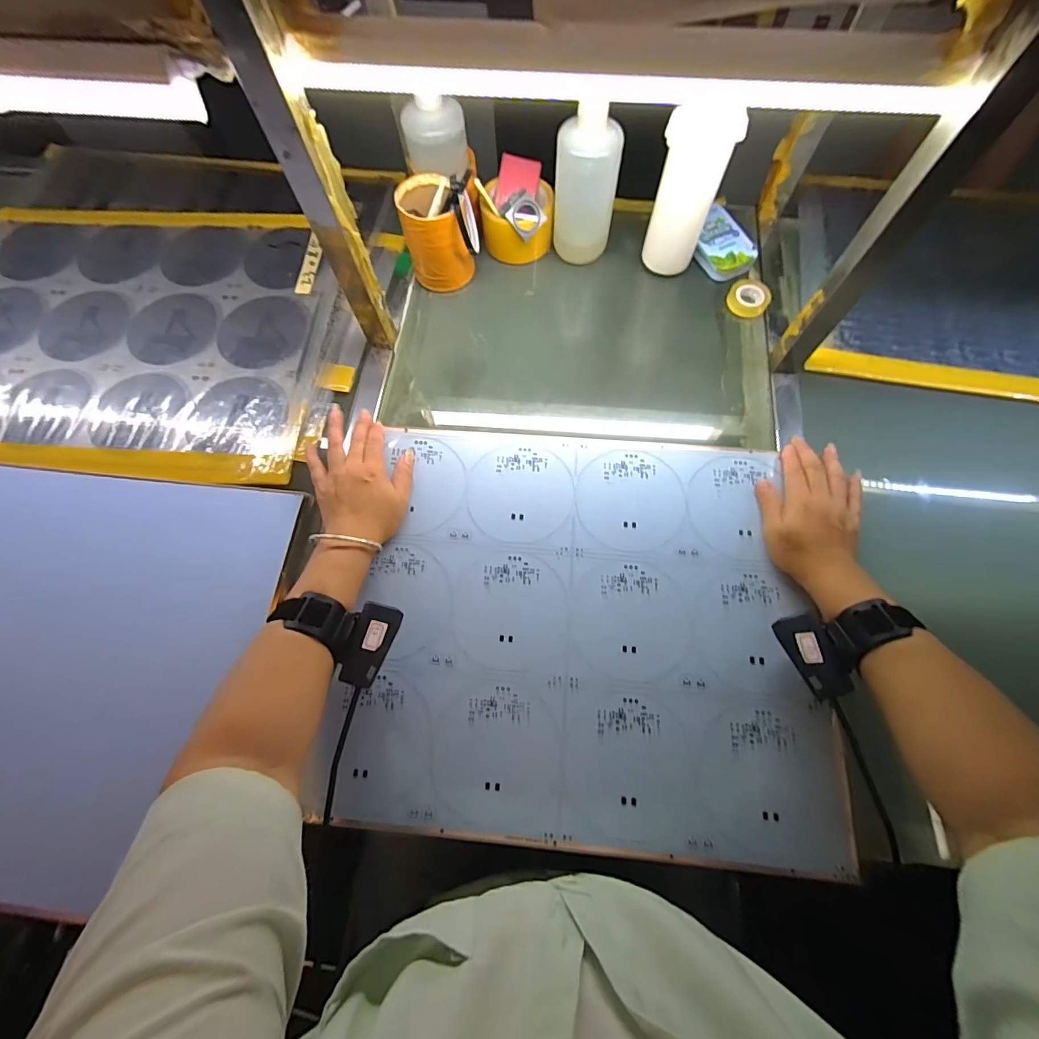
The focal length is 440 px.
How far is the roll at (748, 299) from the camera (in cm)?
57.3
